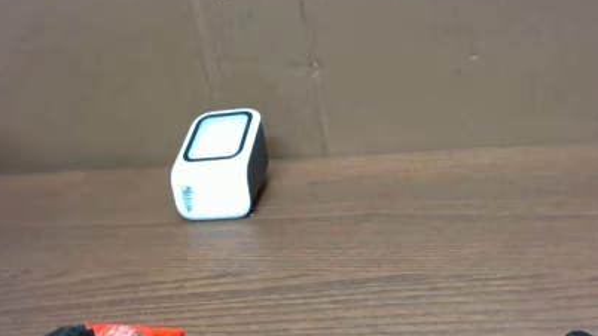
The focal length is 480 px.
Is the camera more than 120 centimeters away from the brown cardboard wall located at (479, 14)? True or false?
false
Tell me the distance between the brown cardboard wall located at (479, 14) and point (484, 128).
~13.6 centimeters
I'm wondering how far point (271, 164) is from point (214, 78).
~13.8 centimeters
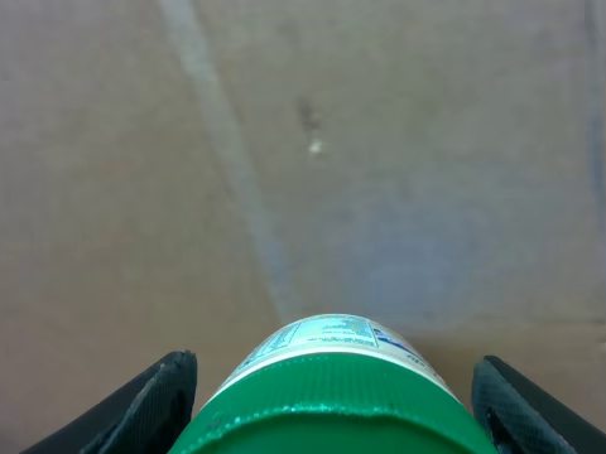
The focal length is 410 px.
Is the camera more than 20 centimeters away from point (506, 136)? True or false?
false
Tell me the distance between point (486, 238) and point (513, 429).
~9.2 centimeters
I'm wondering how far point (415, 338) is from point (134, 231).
~14.7 centimeters
